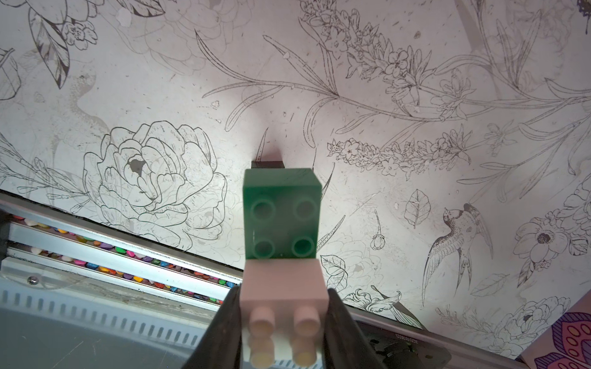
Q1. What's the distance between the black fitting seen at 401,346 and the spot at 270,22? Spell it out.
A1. forty-three centimetres

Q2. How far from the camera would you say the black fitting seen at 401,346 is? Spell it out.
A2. thirty-four centimetres

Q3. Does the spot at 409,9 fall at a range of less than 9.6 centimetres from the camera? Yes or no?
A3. no

